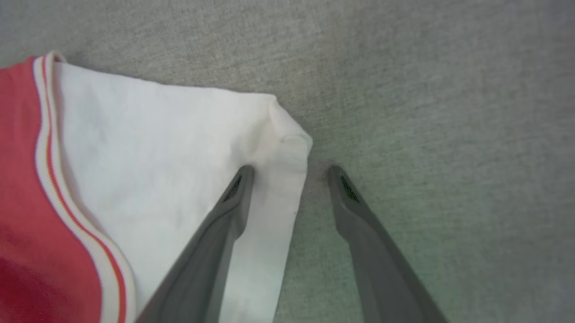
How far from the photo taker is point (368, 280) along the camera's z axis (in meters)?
0.07

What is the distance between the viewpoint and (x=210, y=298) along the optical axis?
0.200 feet

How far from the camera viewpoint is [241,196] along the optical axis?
9.0cm

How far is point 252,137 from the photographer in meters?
0.11

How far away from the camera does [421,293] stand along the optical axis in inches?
2.09

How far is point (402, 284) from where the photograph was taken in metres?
0.06

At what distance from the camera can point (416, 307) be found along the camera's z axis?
5.0cm

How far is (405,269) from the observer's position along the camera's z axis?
0.194 feet

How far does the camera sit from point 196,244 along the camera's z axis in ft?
0.23
